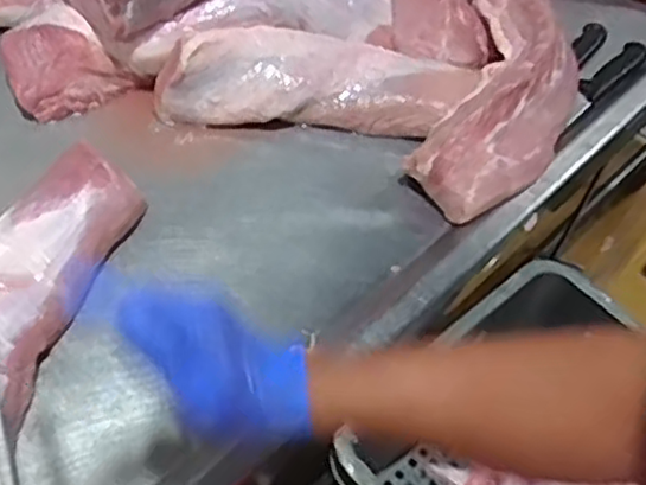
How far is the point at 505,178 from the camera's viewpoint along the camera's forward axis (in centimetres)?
84.0

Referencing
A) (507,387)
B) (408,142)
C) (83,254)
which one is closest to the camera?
(507,387)

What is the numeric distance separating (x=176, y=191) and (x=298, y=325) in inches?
7.90

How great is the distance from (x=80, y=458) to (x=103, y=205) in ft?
0.772

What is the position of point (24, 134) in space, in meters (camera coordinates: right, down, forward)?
(-0.333, -0.120, 0.854)

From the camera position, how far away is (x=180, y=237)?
0.803 m

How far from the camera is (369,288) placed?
0.791 meters

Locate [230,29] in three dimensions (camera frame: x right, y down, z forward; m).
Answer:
(-0.104, -0.239, 0.867)

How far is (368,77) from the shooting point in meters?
0.904

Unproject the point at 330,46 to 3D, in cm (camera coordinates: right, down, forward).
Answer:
(0.8, -22.8, 91.1)

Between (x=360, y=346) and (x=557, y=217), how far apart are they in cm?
77.9

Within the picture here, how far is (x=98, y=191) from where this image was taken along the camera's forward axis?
2.487 ft

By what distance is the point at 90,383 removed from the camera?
696 millimetres

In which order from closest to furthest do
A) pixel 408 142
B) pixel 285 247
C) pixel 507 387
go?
pixel 507 387, pixel 285 247, pixel 408 142

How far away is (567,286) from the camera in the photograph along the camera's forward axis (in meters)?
0.892

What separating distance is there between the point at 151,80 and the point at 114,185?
0.192 meters

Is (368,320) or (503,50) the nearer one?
(368,320)

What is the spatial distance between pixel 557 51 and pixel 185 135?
0.428 m

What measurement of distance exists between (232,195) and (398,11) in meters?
0.347

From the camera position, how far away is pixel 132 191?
2.554ft

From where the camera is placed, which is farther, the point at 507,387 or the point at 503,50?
the point at 503,50

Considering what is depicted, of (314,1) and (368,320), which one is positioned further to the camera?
(314,1)

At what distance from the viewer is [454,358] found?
1.562ft
